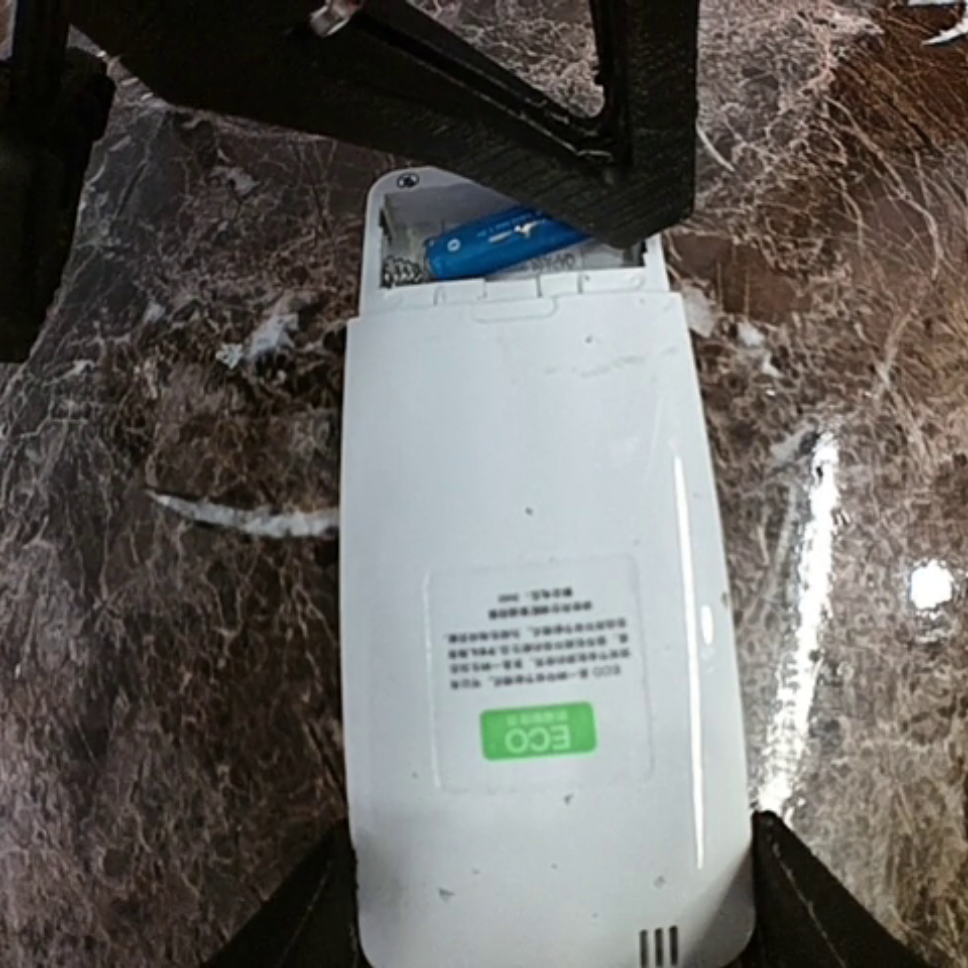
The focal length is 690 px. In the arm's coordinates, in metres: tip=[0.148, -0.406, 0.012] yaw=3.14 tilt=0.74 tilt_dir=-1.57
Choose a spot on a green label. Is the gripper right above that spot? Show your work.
Green label: pixel (543, 731)
Going straight down, the gripper lands at: (558, 852)
Gap right in the image: about -0.001 m
Gap up in the image: about 0.020 m
Image right, in the arm's axes = (cos(yaw), sin(yaw)) = (cos(3.14), sin(3.14)) = (-1.000, 0.002)
Image up, in the arm's axes = (-sin(yaw), cos(yaw)) = (-0.002, -1.000)
Move = gap right * image right + gap up * image up = -0.001 * (-1.000, 0.002) + 0.020 * (-0.002, -1.000) = (0.001, -0.020) m
Target = tip + move = (0.148, -0.406) + (0.001, -0.020) = (0.149, -0.426) m
Length of the move = sqrt(0.001^2 + (-0.020)^2) = 0.02002 m
Lined up (within 0.02 m)? 0.02002 >= 0.02, so no
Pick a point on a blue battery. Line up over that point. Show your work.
Blue battery: pixel (493, 243)
Going straight down, the gripper lands at: (558, 852)
Gap right in the image: about -0.008 m
Gap up in the image: about 0.096 m
Image right, in the arm's axes = (cos(yaw), sin(yaw)) = (cos(3.14), sin(3.14)) = (-1.000, 0.002)
Image up, in the arm's axes = (-sin(yaw), cos(yaw)) = (-0.002, -1.000)
Move = gap right * image right + gap up * image up = -0.008 * (-1.000, 0.002) + 0.096 * (-0.002, -1.000) = (0.008, -0.096) m
Target = tip + move = (0.148, -0.406) + (0.008, -0.096) = (0.156, -0.502) m
Length of the move = sqrt(0.008^2 + (-0.096)^2) = 0.096 m
Lined up to begin with (within 0.02 m)? 0.096 >= 0.02, so no
